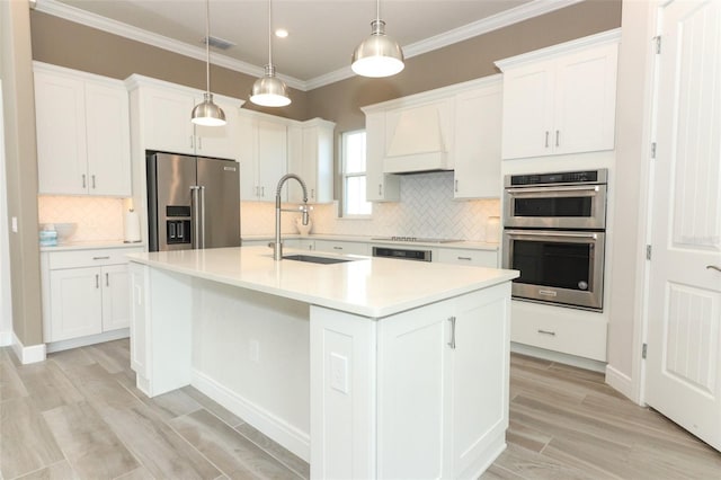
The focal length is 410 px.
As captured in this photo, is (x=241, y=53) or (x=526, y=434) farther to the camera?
(x=241, y=53)

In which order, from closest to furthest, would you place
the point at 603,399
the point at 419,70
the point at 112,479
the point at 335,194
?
1. the point at 112,479
2. the point at 603,399
3. the point at 419,70
4. the point at 335,194

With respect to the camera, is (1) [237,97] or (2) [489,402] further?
(1) [237,97]

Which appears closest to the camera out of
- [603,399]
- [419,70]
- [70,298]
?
[603,399]

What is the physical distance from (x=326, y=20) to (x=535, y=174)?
2.53m

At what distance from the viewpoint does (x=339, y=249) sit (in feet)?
16.0

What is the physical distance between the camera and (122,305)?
3.88 metres

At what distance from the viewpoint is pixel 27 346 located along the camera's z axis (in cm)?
327

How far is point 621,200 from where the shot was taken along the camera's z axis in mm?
2834

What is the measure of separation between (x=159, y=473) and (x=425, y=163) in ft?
11.0

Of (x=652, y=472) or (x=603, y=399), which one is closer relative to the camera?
(x=652, y=472)

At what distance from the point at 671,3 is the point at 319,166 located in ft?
12.8

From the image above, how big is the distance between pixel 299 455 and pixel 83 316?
275cm

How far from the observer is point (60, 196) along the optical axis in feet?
12.9

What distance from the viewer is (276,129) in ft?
17.9

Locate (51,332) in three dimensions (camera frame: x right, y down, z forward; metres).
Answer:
(-2.64, 0.79, 3.46)

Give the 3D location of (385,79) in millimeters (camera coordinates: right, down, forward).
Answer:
(315, -1997, 5043)

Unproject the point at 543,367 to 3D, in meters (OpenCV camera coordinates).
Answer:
(1.45, 1.01, 3.20)

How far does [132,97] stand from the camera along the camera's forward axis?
4.00m

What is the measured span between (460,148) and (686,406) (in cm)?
267

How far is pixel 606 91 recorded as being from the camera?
2973 mm

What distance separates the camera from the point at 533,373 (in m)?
3.08

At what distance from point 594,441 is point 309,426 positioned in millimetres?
1515
